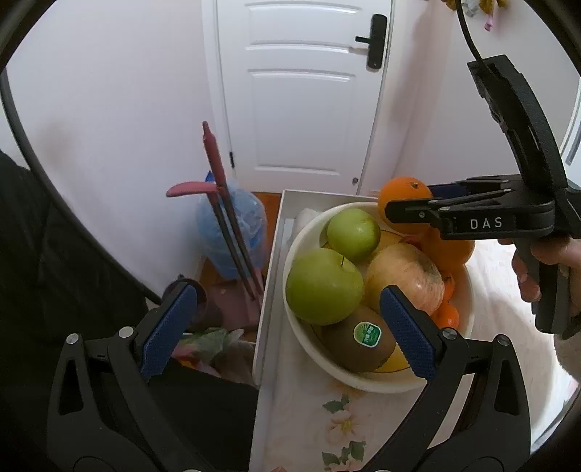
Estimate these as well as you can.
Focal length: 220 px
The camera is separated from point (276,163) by 123cm.
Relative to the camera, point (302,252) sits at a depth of 20cm.
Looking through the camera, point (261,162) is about 123cm away.
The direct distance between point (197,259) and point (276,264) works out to 94cm.
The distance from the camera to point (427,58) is 65cm.
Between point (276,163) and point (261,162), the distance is 9cm.
